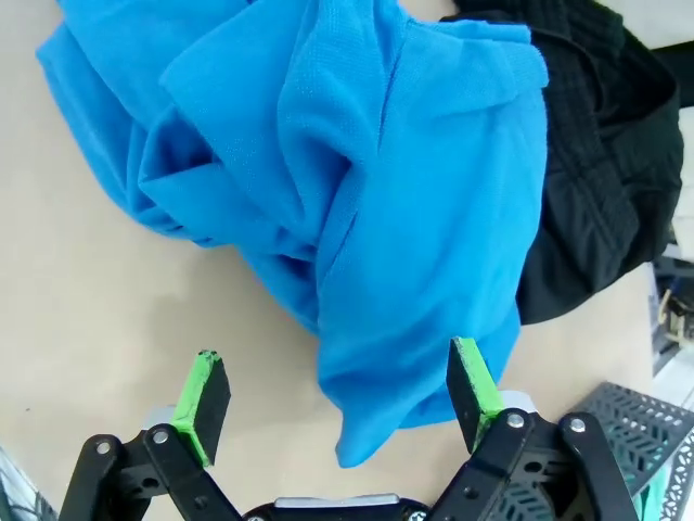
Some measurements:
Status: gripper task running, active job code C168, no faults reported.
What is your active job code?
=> The active job code is C168.
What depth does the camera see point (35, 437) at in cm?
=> About 20.4 cm.
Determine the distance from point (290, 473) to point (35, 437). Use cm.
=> roughly 19.6 cm
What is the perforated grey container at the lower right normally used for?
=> It is normally used for holding and storing small items.
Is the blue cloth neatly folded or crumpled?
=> The blue cloth is crumpled.
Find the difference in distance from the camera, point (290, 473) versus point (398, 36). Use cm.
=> Something like 14.6 cm.
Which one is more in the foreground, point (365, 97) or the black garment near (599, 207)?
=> I'd say point (365, 97).
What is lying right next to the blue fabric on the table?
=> A black garment is lying right next to the blue fabric.
